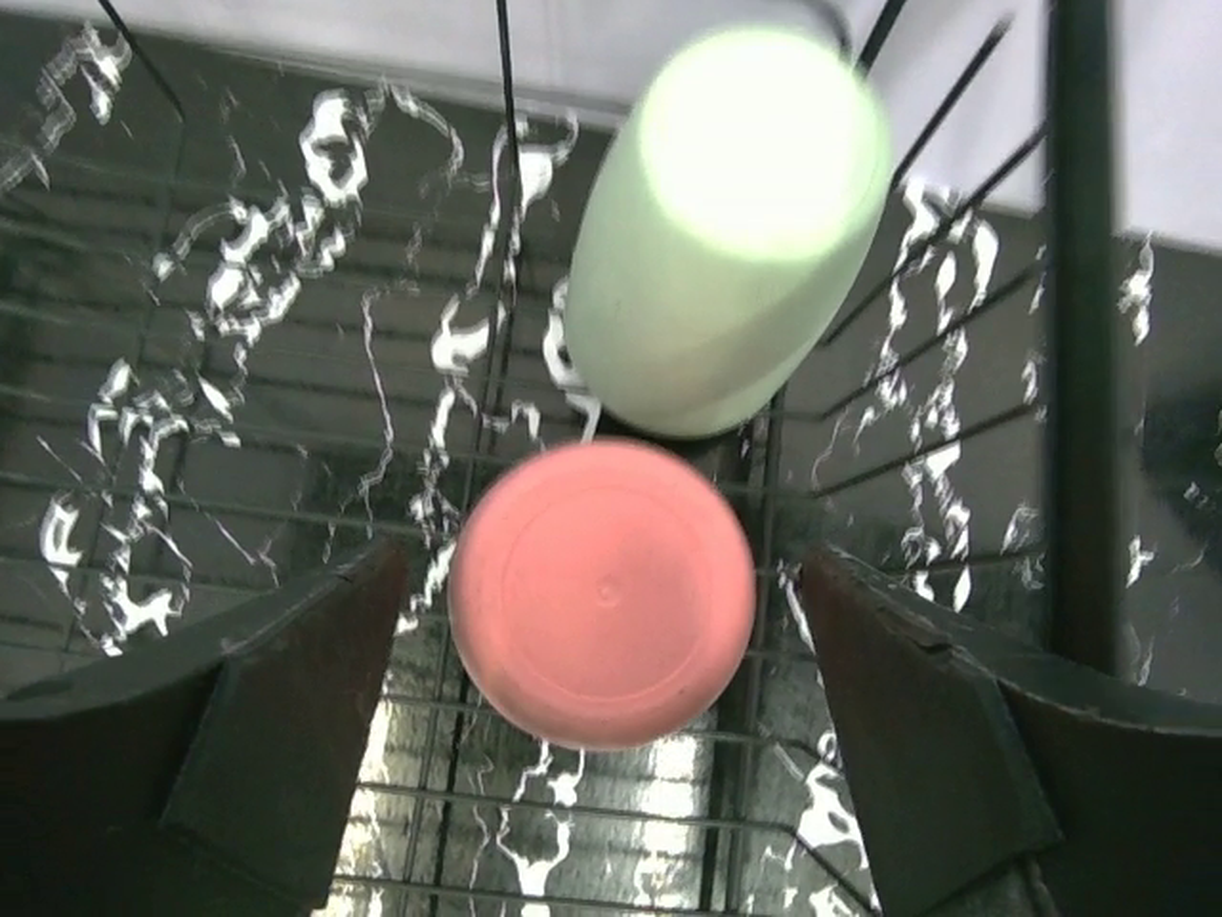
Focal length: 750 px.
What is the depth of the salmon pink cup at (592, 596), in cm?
13.5
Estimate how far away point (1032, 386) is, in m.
0.281
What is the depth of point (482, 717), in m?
0.250
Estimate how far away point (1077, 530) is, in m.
0.120
